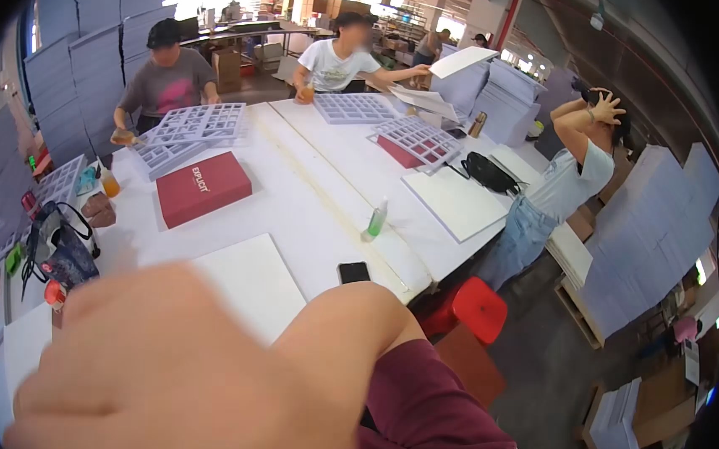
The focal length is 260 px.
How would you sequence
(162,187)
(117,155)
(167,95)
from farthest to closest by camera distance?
(167,95), (117,155), (162,187)

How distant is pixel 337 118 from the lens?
125.8 cm

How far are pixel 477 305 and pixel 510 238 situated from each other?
1.058 feet

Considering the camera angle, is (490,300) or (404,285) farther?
(490,300)

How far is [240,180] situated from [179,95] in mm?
936

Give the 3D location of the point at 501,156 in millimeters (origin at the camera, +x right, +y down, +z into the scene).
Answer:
(918, -449, 1445)

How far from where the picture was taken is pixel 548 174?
2.663 feet

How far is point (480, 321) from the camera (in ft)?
3.185

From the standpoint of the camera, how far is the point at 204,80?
3.865 feet

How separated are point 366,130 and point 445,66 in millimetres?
608

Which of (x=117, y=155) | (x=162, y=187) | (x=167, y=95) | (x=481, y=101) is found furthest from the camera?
(x=481, y=101)

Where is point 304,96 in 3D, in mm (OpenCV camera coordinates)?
(-295, -727, 1314)

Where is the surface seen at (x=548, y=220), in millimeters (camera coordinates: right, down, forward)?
(744, -30, 821)

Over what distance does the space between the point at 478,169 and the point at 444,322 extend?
2.460ft

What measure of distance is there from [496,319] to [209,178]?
1.270 m

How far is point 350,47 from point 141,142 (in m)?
1.301

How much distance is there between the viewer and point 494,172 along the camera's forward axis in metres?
1.206

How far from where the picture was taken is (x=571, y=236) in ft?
4.786

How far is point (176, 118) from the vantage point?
98.8cm

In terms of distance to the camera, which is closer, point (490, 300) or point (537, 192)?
point (537, 192)

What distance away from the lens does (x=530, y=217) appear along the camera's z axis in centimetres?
87.6

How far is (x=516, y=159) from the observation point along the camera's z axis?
1.519 meters

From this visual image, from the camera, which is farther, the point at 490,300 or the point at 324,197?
the point at 490,300
